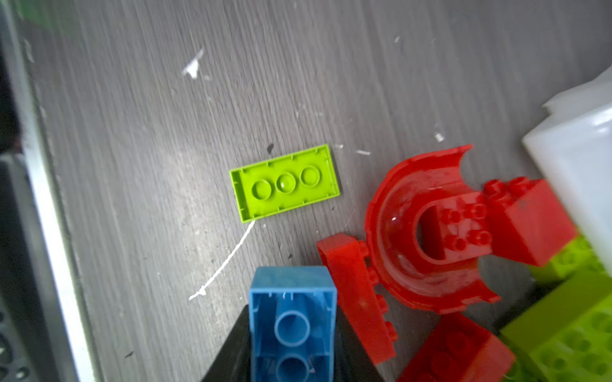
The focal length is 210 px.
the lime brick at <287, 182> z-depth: 0.140 metres
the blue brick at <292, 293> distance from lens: 0.079 metres
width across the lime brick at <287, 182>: 0.033 metres
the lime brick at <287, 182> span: 0.065 metres
